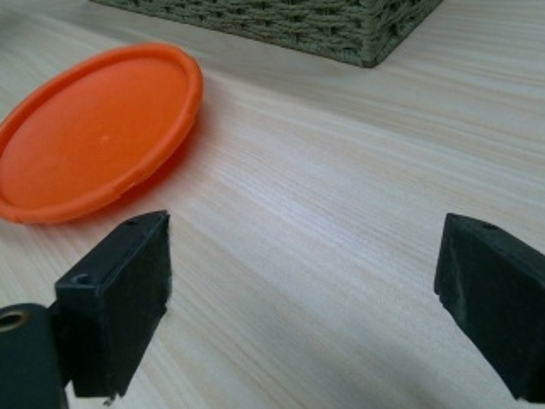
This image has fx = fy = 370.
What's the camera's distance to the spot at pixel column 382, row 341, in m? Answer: 0.131
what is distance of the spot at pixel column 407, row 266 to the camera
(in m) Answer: 0.146
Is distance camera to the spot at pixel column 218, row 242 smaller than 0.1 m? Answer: nope
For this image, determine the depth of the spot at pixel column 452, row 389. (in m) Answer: 0.118
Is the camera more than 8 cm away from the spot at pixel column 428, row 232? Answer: yep
